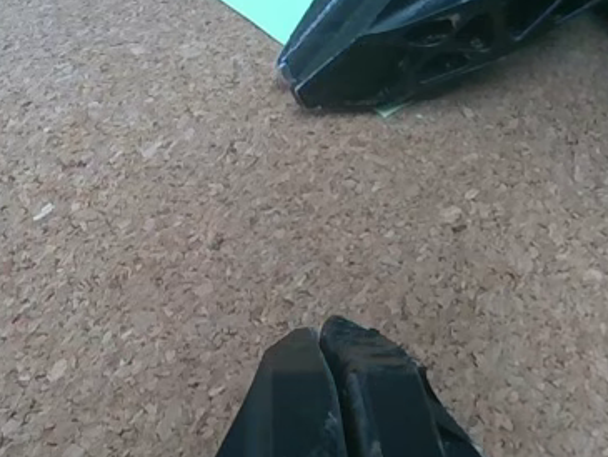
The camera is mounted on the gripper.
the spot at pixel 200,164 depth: 0.13 m
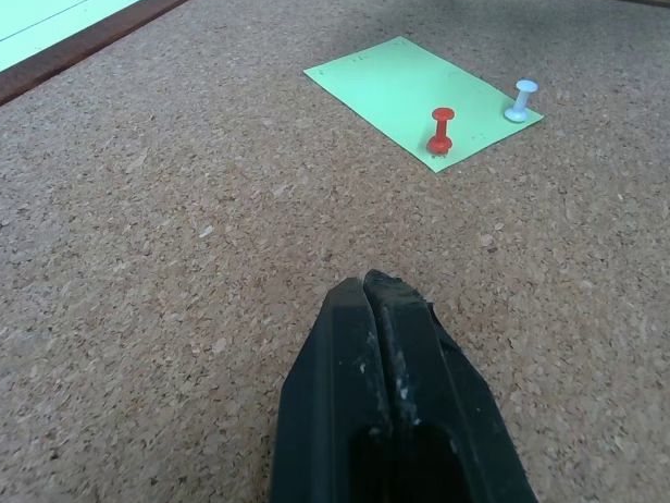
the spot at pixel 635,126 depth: 0.15 m
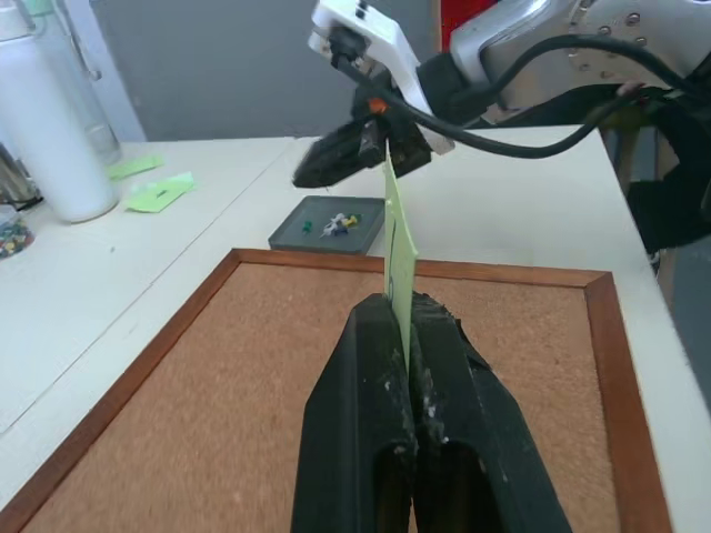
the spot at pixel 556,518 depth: 0.05 m
